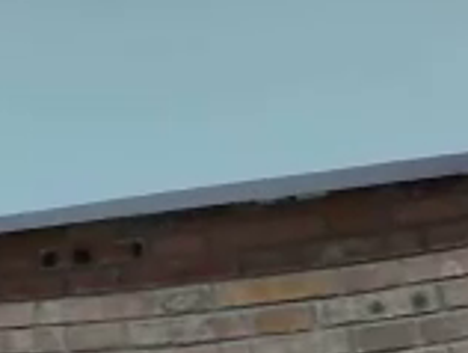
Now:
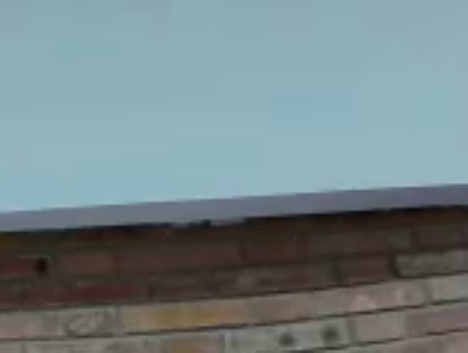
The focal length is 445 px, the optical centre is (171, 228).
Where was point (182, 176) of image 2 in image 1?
[266, 155]
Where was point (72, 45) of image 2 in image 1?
[147, 38]
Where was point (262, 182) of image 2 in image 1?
[343, 155]
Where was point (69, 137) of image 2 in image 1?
[154, 126]
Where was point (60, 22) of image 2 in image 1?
[132, 16]
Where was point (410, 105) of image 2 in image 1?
out of view
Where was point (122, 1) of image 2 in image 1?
out of view
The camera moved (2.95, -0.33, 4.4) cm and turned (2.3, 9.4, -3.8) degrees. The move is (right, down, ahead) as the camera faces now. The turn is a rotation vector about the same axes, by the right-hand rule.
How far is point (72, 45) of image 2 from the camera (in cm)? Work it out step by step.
In image 1: (147, 38)
Lens distortion: too large to triangulate
Depth by eye ≈ 92.1 cm
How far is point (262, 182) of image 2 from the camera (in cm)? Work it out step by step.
In image 1: (343, 155)
Lens distortion: too large to triangulate
Depth by eye ≈ 80.1 cm
